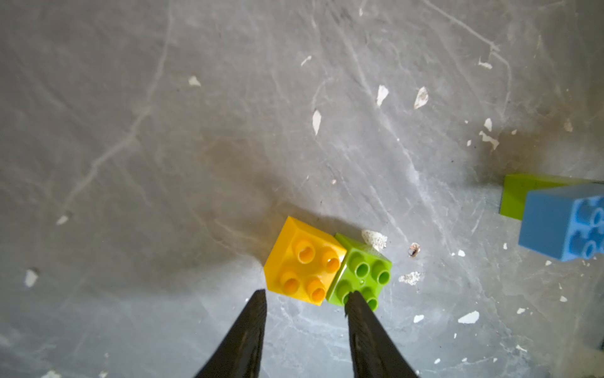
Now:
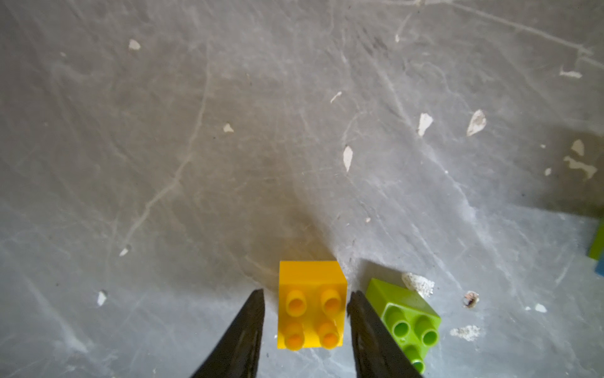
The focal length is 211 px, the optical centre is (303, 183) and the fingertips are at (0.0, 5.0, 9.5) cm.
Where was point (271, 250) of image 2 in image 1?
[241, 213]
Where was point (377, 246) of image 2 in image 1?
[341, 206]
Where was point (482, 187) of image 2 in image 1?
[424, 154]
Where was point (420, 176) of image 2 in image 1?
[377, 142]
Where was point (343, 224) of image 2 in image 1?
[312, 185]
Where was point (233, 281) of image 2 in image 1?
[202, 247]
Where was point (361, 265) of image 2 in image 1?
[328, 223]
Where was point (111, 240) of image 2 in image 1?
[43, 206]
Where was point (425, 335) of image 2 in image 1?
[380, 276]
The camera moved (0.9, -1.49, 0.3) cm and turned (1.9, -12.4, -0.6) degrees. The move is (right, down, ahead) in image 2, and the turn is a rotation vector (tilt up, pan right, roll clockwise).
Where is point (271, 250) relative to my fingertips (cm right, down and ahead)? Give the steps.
Match in image 1: (241, 213)
Lens distortion: small
Corrected for the turn = (241, 213) rotated by (-1.9, 12.4, 0.6) degrees = (288, 219)
Parallax in y = 219 - 250 = -31 px
Pixels from centre = 219 - 183 = 36 px
Depth = (focal length × move down - pixels from centre × move ahead) / parallax = (211 × (-1.49) - 36 × 0.3) / (-31) = (-314.39 - 10.8) / (-31) = -325.19 / (-31) = 10.5 cm
Right of the camera ≈ -1.6 cm
Down from the camera ≈ 3.1 cm
Offset = (right, down, depth) - fingertips = (-1.6, 3.1, 10.5) - (0.0, 5.0, 9.5) = (-1.6, -1.9, 1.0) cm
Between the fingers? no
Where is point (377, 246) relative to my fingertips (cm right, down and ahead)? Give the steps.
Match in image 1: (341, 206)
Lens distortion: small
Corrected for the turn = (341, 206) rotated by (-1.9, 12.4, 0.6) degrees = (391, 216)
Parallax in y = 216 - 246 = -30 px
Pixels from centre = 216 - 183 = 33 px
Depth = (focal length × move down - pixels from centre × move ahead) / parallax = (211 × (-1.49) - 33 × 0.3) / (-30) = (-314.39 - 9.9) / (-30) = -324.29 / (-30) = 10.8 cm
Right of the camera ≈ 3.8 cm
Down from the camera ≈ 3.0 cm
Offset = (right, down, depth) - fingertips = (3.8, 3.0, 10.8) - (0.0, 5.0, 9.5) = (3.8, -2.0, 1.3) cm
Between the fingers? no
